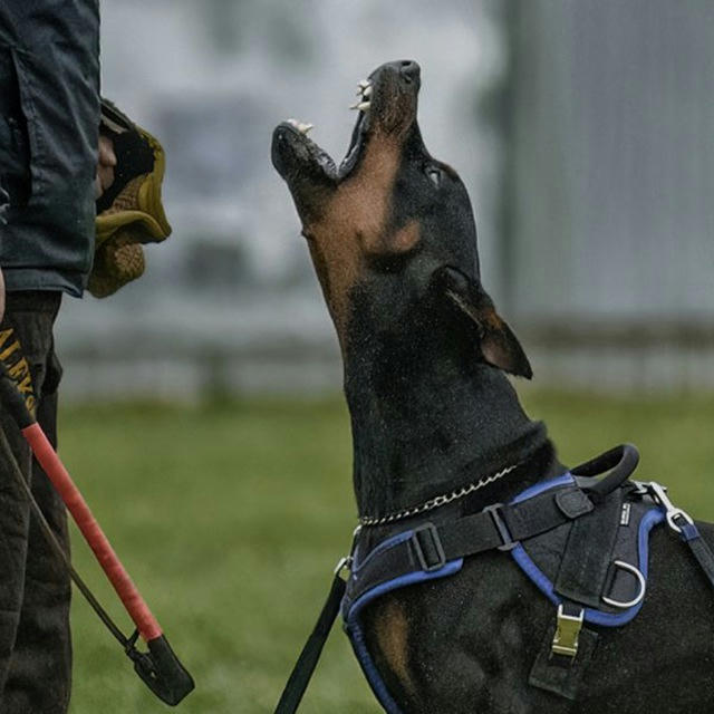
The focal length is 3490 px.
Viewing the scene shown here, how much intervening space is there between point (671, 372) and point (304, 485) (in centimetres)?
1074

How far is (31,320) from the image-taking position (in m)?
6.90

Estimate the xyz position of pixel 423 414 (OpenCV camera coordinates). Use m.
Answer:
(0.13, 0.12, 7.10)

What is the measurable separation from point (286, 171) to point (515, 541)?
0.99 m

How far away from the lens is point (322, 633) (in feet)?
24.1

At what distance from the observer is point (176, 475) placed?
2086cm

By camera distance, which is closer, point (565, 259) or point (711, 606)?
point (711, 606)

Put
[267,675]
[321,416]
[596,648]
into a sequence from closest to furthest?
[596,648] → [267,675] → [321,416]

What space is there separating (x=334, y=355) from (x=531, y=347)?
71.9 inches

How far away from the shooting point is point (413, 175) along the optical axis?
23.7 feet

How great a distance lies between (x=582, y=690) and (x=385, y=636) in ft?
1.31

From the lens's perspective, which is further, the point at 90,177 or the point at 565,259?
the point at 565,259

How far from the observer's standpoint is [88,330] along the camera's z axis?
3002 centimetres

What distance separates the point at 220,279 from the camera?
29.7 metres

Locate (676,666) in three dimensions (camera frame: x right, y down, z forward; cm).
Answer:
(62, 60, 682)

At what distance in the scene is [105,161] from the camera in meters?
7.51

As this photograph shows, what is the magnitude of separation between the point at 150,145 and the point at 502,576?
137cm

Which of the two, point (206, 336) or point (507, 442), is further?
point (206, 336)

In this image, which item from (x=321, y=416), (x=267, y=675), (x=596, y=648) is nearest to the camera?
(x=596, y=648)

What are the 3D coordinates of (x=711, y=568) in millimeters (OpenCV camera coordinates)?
(699, 417, 6898)

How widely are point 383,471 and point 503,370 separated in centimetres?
33

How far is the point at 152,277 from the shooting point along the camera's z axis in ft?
97.4

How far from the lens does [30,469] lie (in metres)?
7.07
